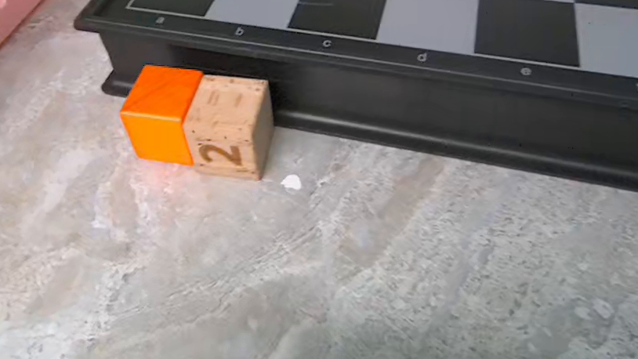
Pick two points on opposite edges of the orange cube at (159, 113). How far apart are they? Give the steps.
True size ≈ 2.8 cm
Edges: (121, 110), (185, 116)
Size in pixels = sqrt((185 - 121)^2 + (116 - 110)^2) = 64 px
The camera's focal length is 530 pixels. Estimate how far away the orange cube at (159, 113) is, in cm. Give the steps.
Depth = focal length * true size / size in pixels = 530 * 2.8 / 64 = 23.2 cm
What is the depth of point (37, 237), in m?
0.218
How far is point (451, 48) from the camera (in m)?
0.214
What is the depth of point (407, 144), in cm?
23.1
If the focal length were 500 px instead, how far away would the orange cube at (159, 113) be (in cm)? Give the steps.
Depth = focal length * true size / size in pixels = 500 * 2.8 / 64 = 21.9 cm
